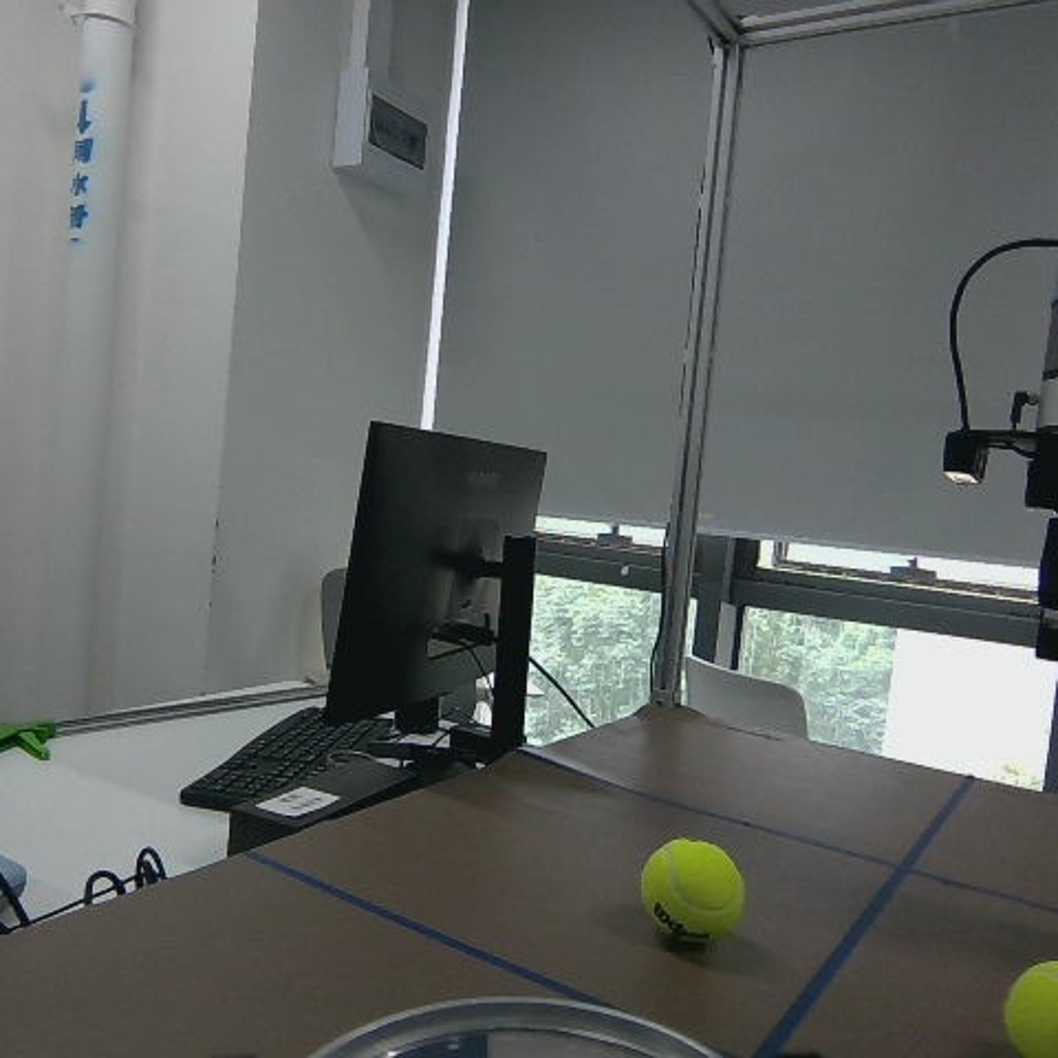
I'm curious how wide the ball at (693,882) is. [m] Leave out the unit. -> 0.07
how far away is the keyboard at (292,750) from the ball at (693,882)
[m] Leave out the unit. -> 0.76
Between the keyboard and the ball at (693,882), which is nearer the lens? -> ball
